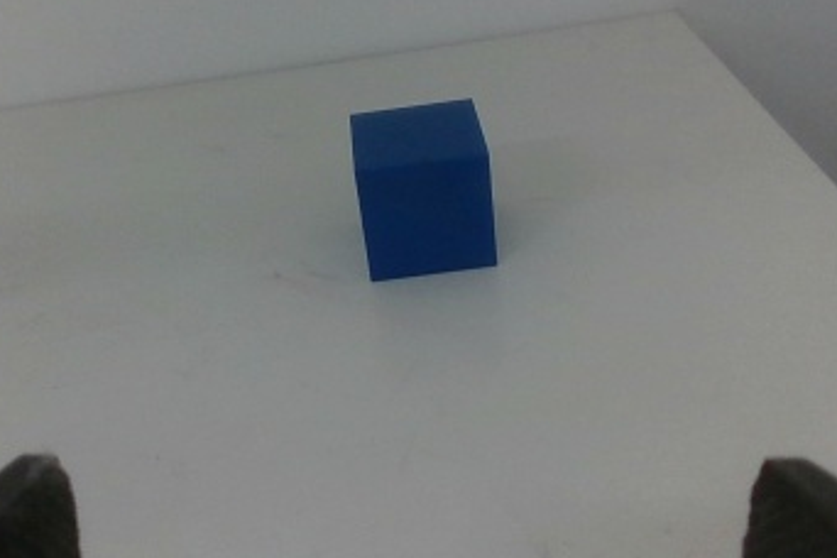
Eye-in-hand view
**Measure the width of the blue cube at pixel 422,157 from the image.**
approx. 4.9 cm

**Give the true size of the blue cube at pixel 422,157 along its longest axis.**
approx. 6.9 cm

